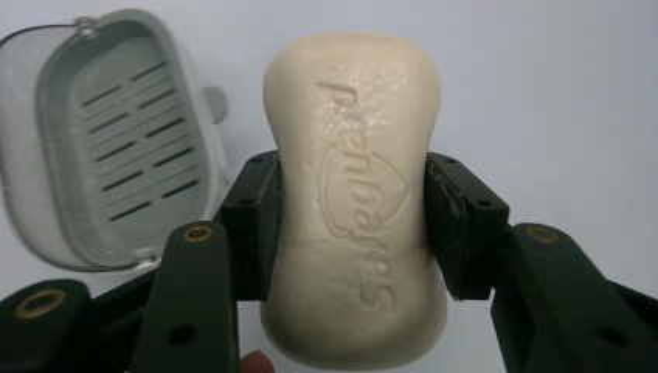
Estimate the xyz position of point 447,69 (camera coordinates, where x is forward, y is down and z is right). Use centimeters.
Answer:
(22.1, -7.7, 7.8)

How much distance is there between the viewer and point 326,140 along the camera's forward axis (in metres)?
0.093

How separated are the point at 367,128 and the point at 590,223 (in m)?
0.194

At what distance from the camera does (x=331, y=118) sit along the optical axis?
3.67 inches

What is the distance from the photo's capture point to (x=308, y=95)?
9.3 centimetres

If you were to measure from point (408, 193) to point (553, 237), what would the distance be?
0.036m

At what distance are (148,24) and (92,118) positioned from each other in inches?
2.10

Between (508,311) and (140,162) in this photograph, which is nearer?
(508,311)

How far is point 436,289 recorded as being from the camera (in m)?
0.098

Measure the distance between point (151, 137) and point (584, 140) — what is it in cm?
25.6

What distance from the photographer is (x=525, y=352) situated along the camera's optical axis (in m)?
0.066

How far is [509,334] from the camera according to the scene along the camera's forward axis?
0.234 ft

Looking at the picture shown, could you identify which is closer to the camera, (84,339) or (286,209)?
(84,339)

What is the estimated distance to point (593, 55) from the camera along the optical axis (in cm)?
22.9

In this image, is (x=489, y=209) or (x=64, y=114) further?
(x=64, y=114)

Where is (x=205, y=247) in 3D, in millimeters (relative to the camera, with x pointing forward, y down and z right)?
(71, 13, -26)

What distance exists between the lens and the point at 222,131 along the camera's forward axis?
0.668ft

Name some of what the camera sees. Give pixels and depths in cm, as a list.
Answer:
- grey soap dish (115, 140): 16.0 cm
- cream soap bar (357, 193): 9.3 cm
- pale table mat (543, 94): 22.2 cm
